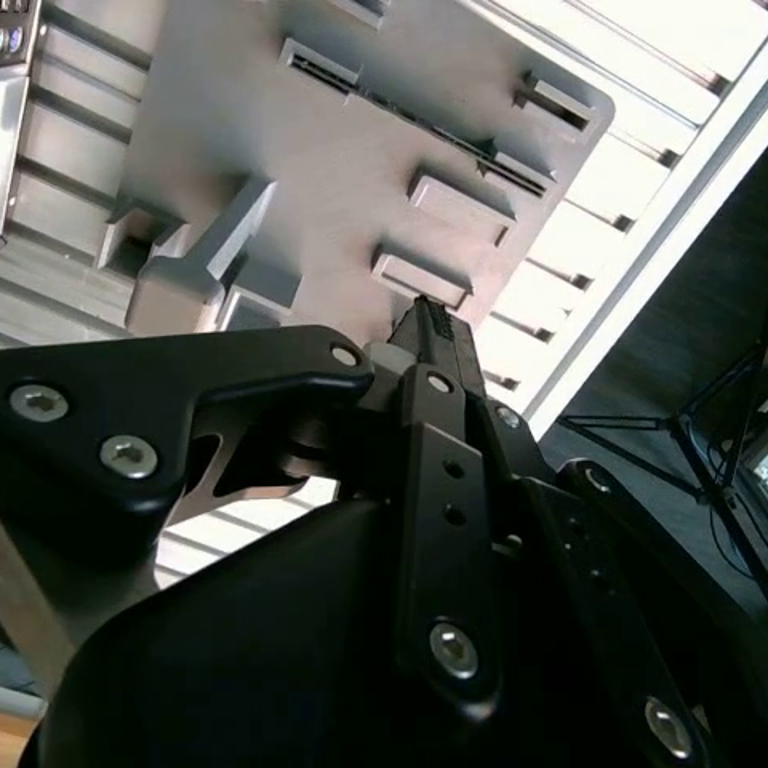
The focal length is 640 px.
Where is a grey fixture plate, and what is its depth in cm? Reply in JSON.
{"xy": [228, 116], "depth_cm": 32.3}
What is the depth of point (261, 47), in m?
0.305
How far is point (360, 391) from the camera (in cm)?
11.4
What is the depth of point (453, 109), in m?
0.317
